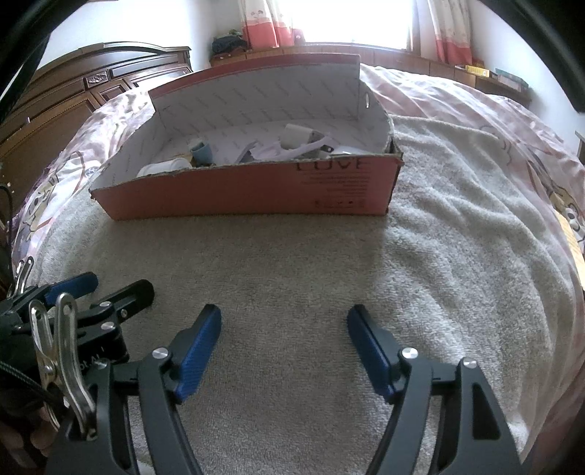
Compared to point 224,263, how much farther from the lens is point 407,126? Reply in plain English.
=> It's 7.4 cm farther away.
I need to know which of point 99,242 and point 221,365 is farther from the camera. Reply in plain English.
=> That would be point 99,242.
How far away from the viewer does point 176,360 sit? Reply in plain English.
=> I'd say 6.9 cm.
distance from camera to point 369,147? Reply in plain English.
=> Roughly 19.4 cm from the viewpoint.
